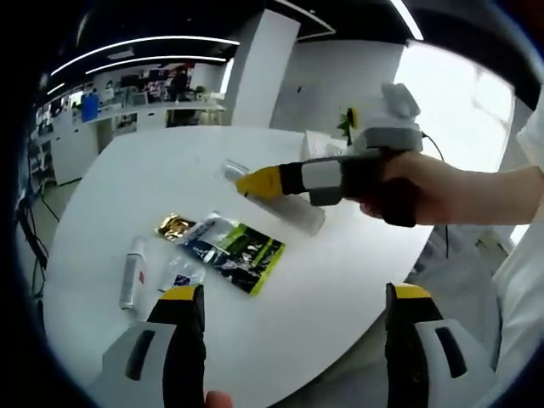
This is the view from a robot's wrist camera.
Guess how far the spot at pixel [217, 274] is from the lens.
roughly 22.8 cm
Guess how far the spot at pixel [251, 313] is from the lens.
roughly 19.7 cm
Guess how far the spot at pixel [386, 150] is from the lens.
roughly 13.5 cm
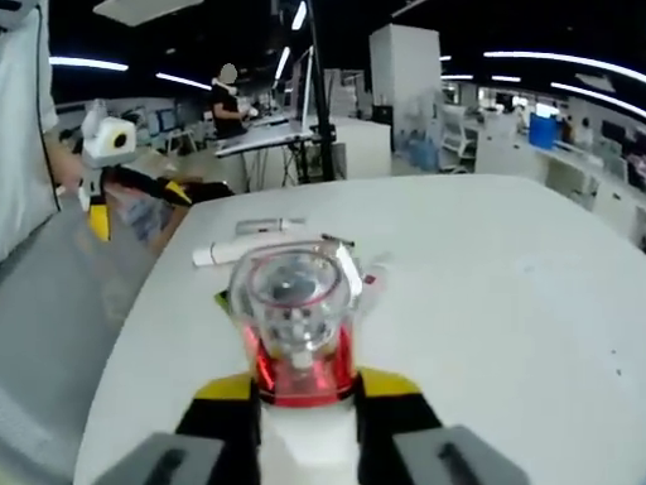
Guess how far the spot at pixel [268, 286] is from the lens.
roughly 8.8 cm
Guess how far the spot at pixel [268, 379] is from the lens.
roughly 8.4 cm
Guess how far the spot at pixel [400, 390] is from the lens.
roughly 8.4 cm
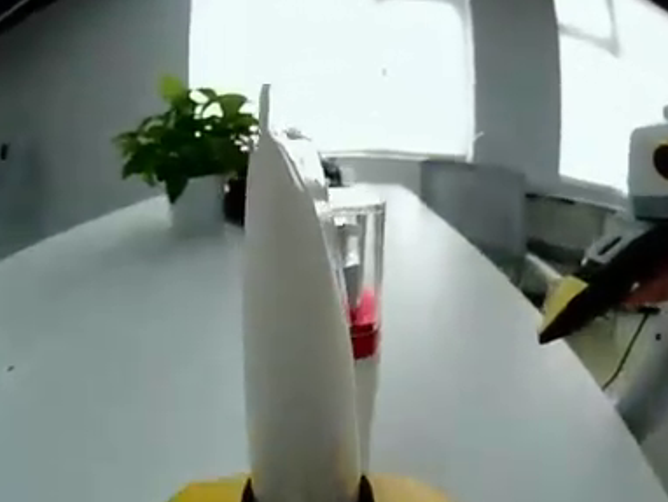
Guess how far the spot at pixel [520, 188] is from the lens.
roughly 128.7 cm
Guess how far the spot at pixel [27, 216] is from the lens.
roughly 211.8 cm
Guess how far the spot at pixel [221, 189] is from the lens.
roughly 84.1 cm
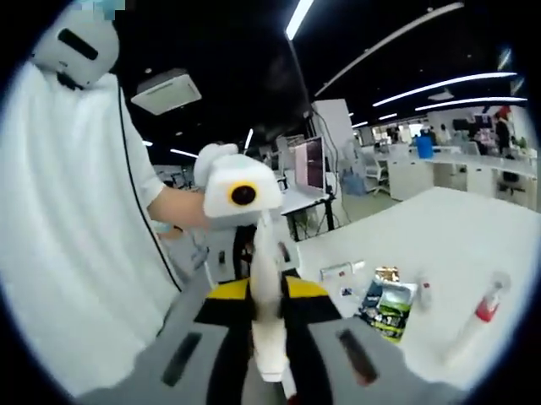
Guess how far the spot at pixel [229, 199] is from the lens.
roughly 15.0 cm
Guess how far the spot at pixel [158, 94] is from the lens.
roughly 194.4 cm
Guess how far the spot at pixel [190, 337] is from the lens.
roughly 4.9 cm
